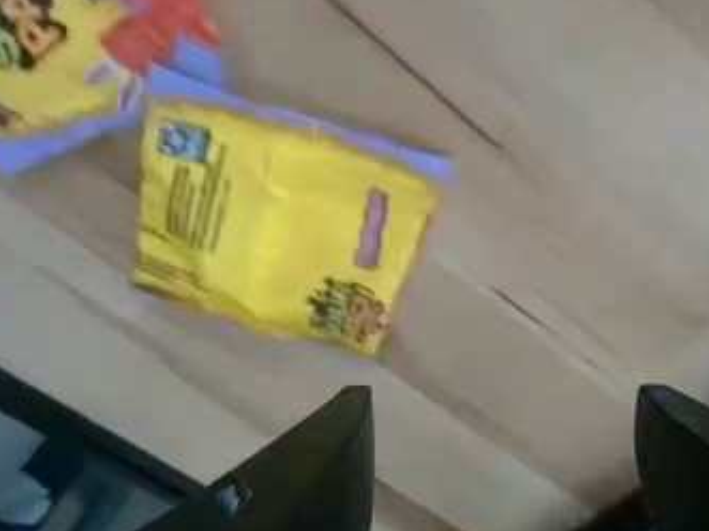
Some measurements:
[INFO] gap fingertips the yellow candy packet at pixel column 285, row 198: 11.1 centimeters
